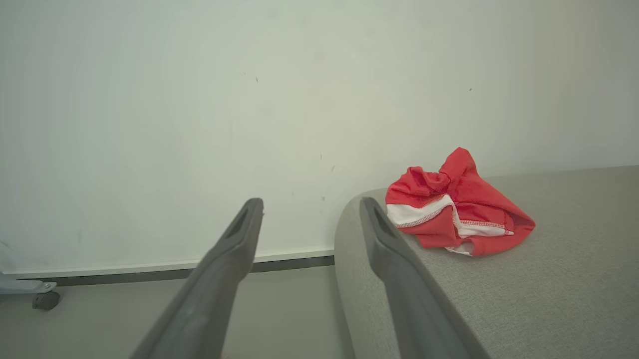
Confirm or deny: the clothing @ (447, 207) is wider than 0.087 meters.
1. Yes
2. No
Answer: 1
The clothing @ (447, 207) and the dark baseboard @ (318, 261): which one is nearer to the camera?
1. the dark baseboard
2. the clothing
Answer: 2
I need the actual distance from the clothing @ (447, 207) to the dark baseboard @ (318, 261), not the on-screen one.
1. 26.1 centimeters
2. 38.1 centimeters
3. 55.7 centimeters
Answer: 3
